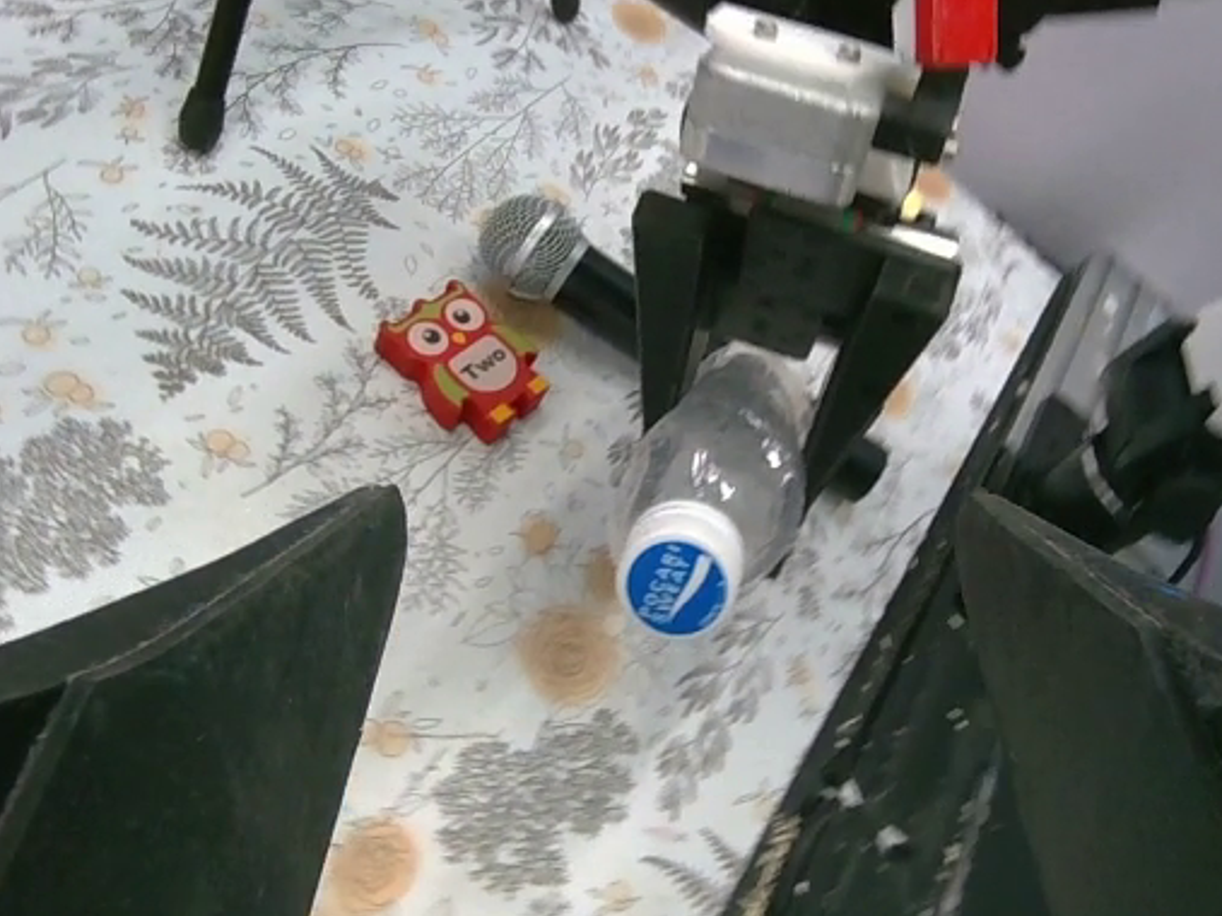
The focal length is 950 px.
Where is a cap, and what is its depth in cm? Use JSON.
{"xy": [685, 548], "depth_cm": 22.6}
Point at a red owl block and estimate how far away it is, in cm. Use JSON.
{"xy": [471, 365], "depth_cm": 42.1}
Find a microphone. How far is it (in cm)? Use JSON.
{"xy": [533, 244], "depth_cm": 43.8}
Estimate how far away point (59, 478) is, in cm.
34.1
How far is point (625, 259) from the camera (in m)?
0.523
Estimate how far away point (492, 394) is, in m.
0.419
